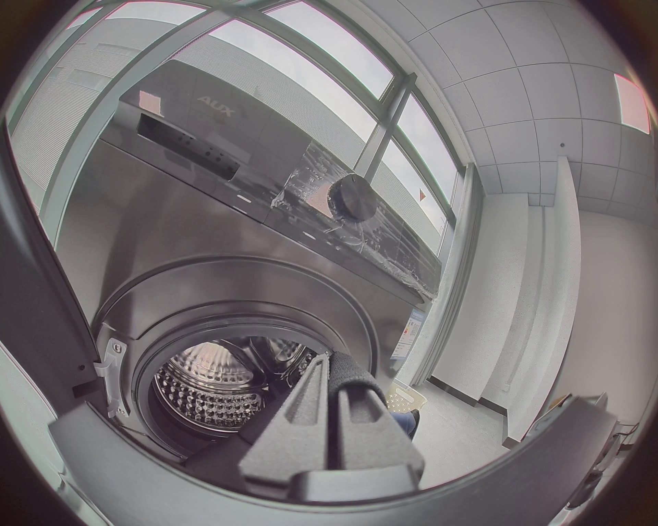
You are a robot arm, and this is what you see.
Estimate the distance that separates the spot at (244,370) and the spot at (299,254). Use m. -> 0.491 meters.
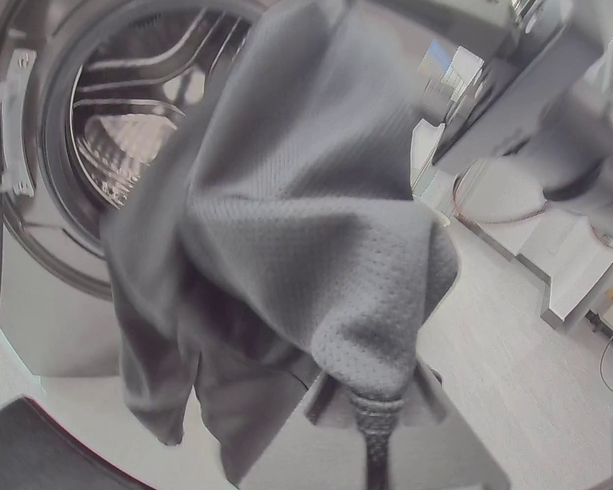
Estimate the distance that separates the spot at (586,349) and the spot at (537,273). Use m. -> 0.904 meters.
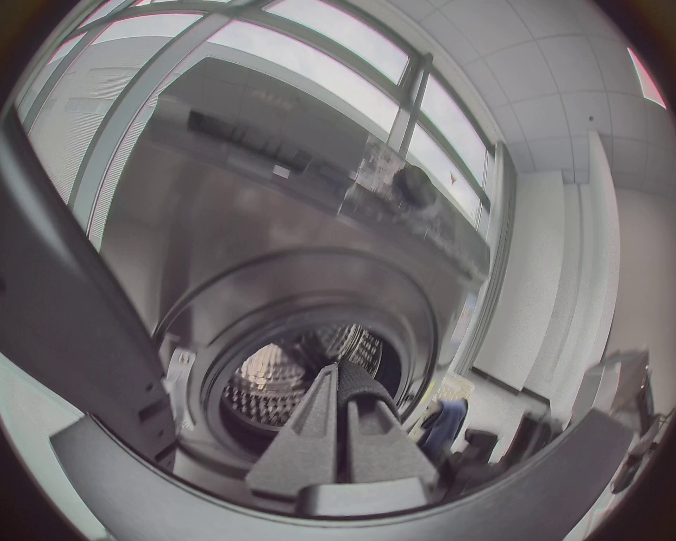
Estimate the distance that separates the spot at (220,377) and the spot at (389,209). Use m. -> 0.266 meters.
